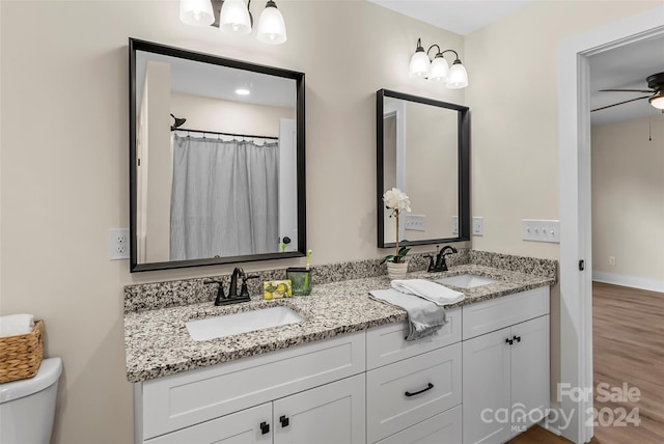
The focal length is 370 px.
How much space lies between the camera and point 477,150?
97.8 inches

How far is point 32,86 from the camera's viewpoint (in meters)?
1.34

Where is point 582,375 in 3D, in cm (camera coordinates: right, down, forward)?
(134, 82, 199)

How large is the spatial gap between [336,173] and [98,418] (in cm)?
150

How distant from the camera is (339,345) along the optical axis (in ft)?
4.34

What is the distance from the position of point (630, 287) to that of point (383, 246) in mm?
5458

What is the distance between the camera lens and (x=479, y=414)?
1778 millimetres

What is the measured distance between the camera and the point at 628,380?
262 centimetres

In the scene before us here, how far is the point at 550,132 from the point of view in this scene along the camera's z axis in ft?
6.82

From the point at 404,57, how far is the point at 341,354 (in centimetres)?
179

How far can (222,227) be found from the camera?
167cm

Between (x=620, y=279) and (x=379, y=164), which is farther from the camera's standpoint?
(x=620, y=279)

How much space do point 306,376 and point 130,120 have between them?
1.17 meters

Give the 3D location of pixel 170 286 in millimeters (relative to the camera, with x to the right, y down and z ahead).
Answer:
(-677, 272, 1560)

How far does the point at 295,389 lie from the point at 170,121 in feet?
3.85

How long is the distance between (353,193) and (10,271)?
150cm

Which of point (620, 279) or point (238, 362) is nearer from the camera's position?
point (238, 362)

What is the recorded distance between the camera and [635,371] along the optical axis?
2.76 m

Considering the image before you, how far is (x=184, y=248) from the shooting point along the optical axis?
1.60m

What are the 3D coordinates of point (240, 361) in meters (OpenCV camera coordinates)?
(-0.28, 0.43, 1.13)

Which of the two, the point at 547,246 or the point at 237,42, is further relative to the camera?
the point at 547,246

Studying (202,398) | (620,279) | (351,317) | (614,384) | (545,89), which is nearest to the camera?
(202,398)

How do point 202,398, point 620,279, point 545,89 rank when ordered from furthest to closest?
1. point 620,279
2. point 545,89
3. point 202,398
